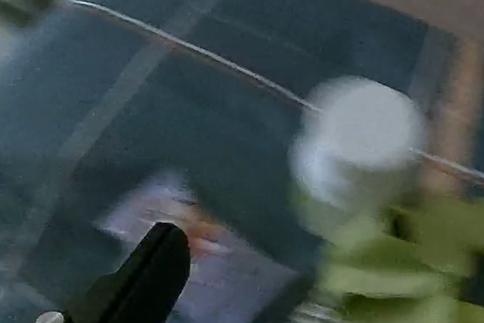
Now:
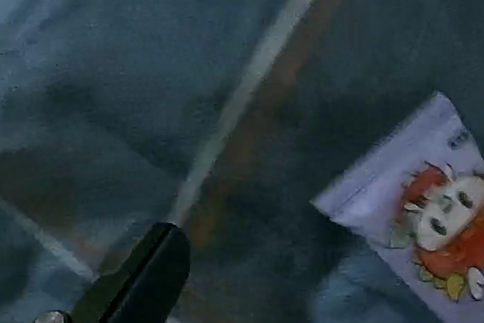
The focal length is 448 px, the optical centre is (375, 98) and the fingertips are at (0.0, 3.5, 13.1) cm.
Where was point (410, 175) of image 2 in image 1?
[145, 203]
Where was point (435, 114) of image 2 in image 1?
[164, 171]
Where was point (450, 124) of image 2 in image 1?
[174, 176]
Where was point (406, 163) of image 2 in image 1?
[144, 197]
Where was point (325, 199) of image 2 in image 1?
[99, 218]
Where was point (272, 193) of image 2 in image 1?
[69, 215]
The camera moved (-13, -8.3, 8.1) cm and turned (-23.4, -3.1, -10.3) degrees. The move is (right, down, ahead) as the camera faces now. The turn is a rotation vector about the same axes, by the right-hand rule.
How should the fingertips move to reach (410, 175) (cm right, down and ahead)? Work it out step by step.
Match in image 1: (145, 203)
Lens distortion: too large to triangulate
Depth ≈ 15.0 cm
Right of the camera = (x − centre x) × depth / focal length = (410 − 375) × 15.0 / 448 = 1.2 cm
Down from the camera = (y − centre y) × depth / focal length = (175 − 98) × 15.0 / 448 = 2.6 cm
Offset = (right, down, depth) − fingertips = (1.2, 2.6, 15.0) − (0.0, 3.5, 13.1) = (1.2, -0.9, 1.9) cm
Would closing now pinch that exact spot? no
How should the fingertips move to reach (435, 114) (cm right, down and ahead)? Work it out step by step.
Match in image 1: (164, 171)
Lens distortion: too large to triangulate
Depth ≈ 15.9 cm
Right of the camera = (x − centre x) × depth / focal length = (435 − 375) × 15.9 / 448 = 2.1 cm
Down from the camera = (y − centre y) × depth / focal length = (114 − 98) × 15.9 / 448 = 0.6 cm
Offset = (right, down, depth) − fingertips = (2.1, 0.6, 15.9) − (0.0, 3.5, 13.1) = (2.1, -2.9, 2.8) cm
Would closing now pinch that exact spot? no
